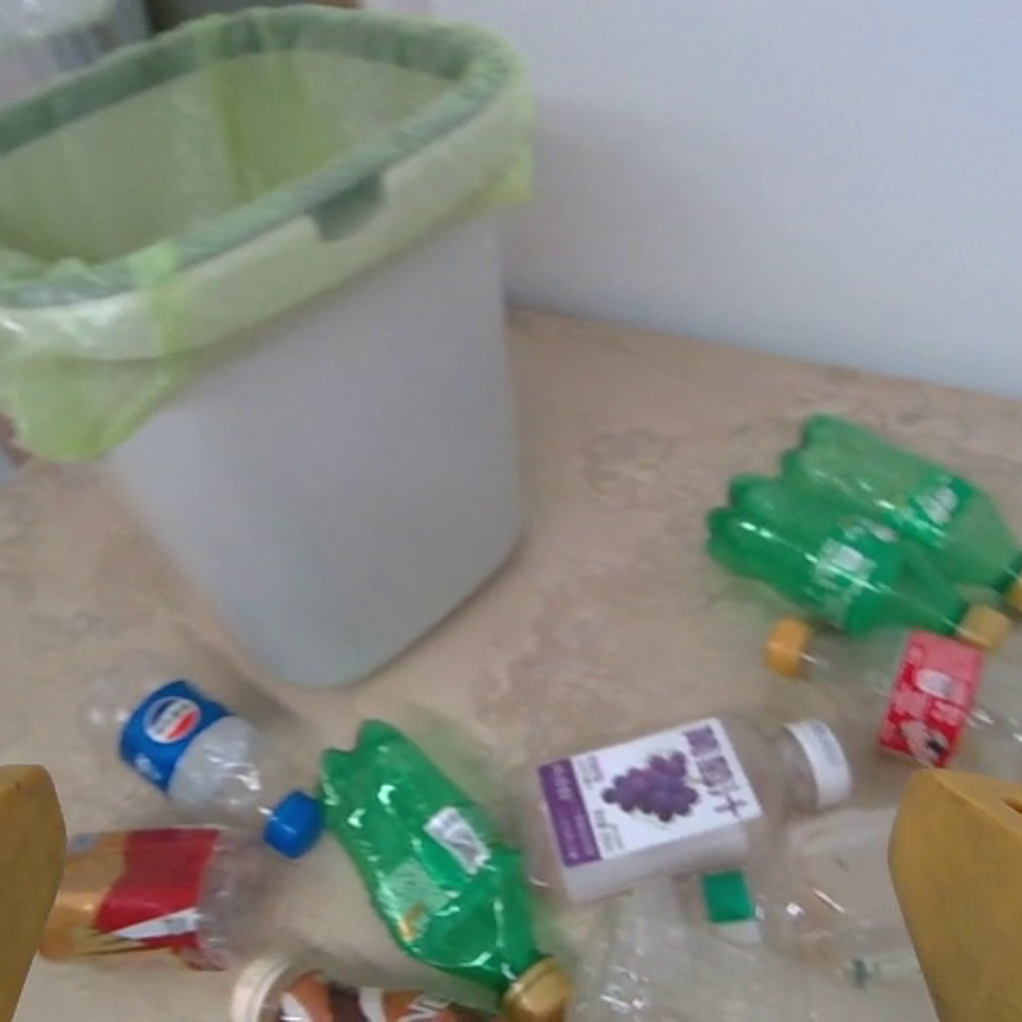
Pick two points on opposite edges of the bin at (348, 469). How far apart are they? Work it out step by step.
Real span ≈ 32.2 cm
Edge pixels: (73, 79), (516, 475)
Span in the image = √((516 - 73)² + (475 - 79)²) = 594 px
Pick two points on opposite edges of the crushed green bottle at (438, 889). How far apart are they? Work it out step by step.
Real span ≈ 6.5 cm
Edge pixels: (390, 930), (500, 838)
Span in the image = √((500 - 390)² + (930 - 838)²) = 143 px
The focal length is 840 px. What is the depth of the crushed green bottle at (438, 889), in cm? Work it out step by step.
Distance = focal length × real span / span in the image = 840 × 6.5 / 143 = 38.2 cm
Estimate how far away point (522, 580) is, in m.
0.544
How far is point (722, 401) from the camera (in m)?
0.630
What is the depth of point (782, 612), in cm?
49.3
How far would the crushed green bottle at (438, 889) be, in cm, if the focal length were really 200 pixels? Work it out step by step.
Distance = focal length × real span / span in the image = 200 × 6.5 / 143 = 9.1 cm
